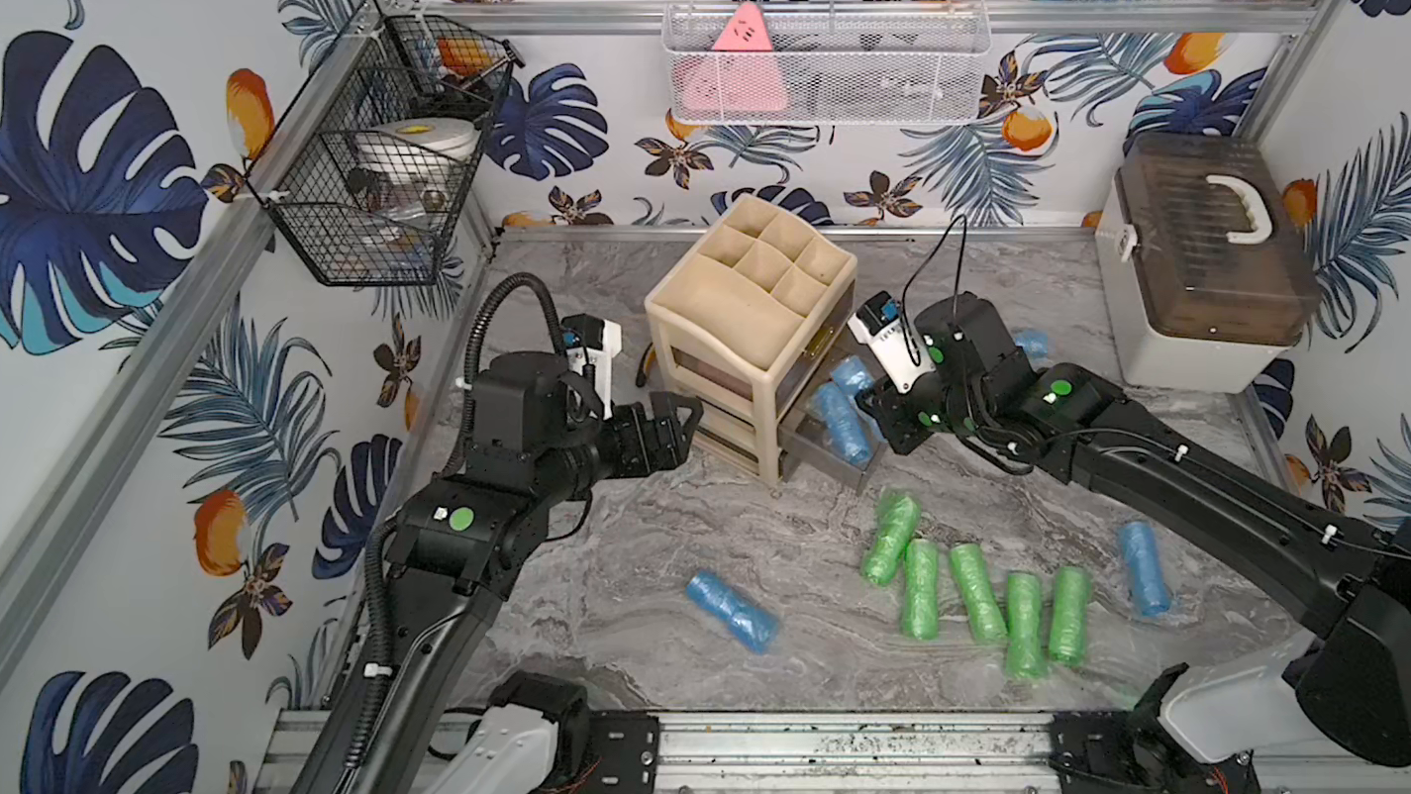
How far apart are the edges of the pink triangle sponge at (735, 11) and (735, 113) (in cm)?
12.2
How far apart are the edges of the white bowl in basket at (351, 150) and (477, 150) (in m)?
0.13
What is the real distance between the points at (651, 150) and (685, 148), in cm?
5.6
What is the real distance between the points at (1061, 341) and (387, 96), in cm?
100.6
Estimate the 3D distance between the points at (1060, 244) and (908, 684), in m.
0.74
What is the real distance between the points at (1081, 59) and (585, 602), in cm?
96.0
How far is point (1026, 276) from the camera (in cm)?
118.8
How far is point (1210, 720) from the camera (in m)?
0.60
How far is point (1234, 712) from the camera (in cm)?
56.8
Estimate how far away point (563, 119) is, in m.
1.12
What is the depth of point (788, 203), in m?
1.25
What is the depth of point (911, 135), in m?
1.14
